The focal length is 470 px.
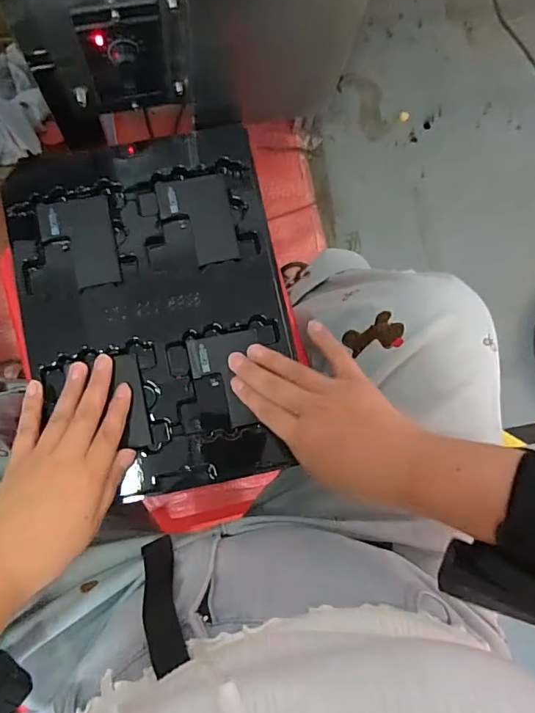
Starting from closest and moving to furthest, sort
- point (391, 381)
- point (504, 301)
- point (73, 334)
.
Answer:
point (73, 334) → point (391, 381) → point (504, 301)

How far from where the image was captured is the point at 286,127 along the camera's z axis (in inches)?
43.28

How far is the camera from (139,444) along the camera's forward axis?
0.365 m

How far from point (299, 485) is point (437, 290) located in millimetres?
231

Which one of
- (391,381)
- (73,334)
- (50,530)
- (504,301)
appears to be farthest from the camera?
(504,301)

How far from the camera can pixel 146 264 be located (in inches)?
15.36

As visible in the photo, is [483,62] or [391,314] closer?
[391,314]

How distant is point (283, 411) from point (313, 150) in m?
0.945

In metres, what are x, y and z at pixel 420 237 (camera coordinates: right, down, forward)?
(0.343, -0.269, 1.119)

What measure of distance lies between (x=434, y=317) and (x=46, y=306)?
1.125 feet

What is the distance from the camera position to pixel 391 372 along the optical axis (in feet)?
1.433

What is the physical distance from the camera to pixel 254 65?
0.532 metres

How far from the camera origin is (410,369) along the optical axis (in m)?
0.434

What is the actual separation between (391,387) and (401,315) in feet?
0.244

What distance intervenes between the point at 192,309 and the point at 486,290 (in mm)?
950

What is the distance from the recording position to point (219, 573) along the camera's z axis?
31.6 cm

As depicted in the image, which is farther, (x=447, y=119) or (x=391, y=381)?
(x=447, y=119)

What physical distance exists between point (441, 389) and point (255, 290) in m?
0.185

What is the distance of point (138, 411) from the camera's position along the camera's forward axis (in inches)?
14.57

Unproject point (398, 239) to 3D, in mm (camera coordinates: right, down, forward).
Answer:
(298, -270, 1140)

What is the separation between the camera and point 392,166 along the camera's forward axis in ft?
3.763

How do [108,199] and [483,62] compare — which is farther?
[483,62]

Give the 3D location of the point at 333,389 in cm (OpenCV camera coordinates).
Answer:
(4.4, 2.4, 33.1)
